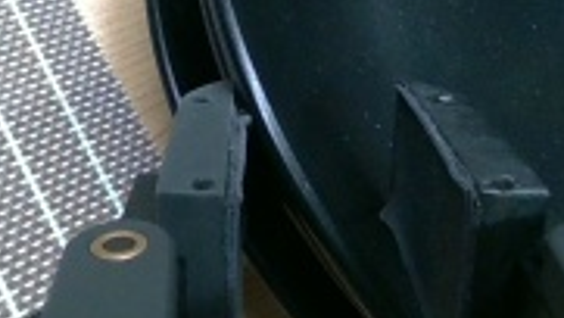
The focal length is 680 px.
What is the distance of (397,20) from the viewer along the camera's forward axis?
0.164m

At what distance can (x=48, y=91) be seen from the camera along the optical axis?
137mm

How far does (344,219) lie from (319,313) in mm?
14

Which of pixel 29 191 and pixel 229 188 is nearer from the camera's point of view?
pixel 229 188

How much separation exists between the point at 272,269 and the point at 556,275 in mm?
44

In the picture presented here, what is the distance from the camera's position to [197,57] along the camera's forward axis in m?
0.118

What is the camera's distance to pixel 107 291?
6.4 cm

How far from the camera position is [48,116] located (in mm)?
135

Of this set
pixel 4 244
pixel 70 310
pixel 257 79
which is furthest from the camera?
pixel 4 244

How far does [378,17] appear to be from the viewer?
0.161 m

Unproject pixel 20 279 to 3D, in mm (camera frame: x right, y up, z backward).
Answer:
(-47, -21, -122)

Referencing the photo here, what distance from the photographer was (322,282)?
10.5 centimetres

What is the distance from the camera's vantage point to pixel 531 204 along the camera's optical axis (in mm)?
75

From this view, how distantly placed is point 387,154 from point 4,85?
78 millimetres

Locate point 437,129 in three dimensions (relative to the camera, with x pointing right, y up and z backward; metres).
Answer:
(0.020, 0.004, -0.089)

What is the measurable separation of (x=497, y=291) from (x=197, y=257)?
0.034 meters

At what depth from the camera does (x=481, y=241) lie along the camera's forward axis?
76 mm

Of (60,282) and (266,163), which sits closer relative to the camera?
(60,282)

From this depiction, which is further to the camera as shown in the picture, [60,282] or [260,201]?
[260,201]

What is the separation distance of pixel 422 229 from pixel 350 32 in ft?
0.238

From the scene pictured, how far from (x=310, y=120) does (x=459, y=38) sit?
0.221ft

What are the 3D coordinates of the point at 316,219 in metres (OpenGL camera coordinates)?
(0.005, -0.008, -0.095)

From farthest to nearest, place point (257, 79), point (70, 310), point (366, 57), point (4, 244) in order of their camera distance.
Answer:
point (366, 57) → point (4, 244) → point (257, 79) → point (70, 310)
